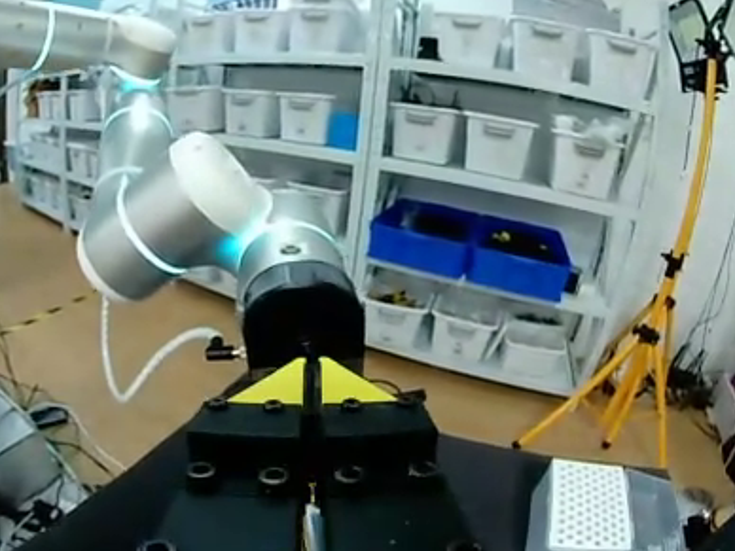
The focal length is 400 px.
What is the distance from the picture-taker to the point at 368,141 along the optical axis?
5.159 feet

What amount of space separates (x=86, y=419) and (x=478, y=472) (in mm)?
1440

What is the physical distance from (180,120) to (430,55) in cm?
129.1

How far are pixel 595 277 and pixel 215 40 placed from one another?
2.297 metres

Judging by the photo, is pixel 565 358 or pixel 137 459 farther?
pixel 565 358

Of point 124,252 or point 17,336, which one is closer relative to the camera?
point 124,252

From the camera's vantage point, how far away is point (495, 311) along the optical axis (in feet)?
6.341

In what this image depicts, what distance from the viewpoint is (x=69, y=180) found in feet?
8.415

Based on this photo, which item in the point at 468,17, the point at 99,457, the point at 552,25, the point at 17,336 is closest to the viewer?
the point at 99,457

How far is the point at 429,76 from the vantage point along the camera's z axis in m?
1.783

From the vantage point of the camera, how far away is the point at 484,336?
5.652 ft

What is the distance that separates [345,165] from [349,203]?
385mm

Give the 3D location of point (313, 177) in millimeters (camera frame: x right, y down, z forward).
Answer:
(-303, -558, 2206)

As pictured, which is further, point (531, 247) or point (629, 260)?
point (531, 247)

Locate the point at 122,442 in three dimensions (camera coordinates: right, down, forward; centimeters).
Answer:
(-85.2, 64.6, 116.6)

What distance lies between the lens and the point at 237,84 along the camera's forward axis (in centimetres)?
216.9

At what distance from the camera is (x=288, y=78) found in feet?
6.716

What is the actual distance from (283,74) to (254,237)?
2.075m

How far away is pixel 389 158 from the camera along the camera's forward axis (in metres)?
1.580

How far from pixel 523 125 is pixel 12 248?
3462 mm

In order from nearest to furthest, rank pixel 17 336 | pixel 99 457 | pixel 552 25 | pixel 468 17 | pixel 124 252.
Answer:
pixel 124 252
pixel 99 457
pixel 552 25
pixel 468 17
pixel 17 336

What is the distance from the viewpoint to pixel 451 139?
152.4 centimetres

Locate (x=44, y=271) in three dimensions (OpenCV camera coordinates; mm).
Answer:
(-2139, 58, 2044)
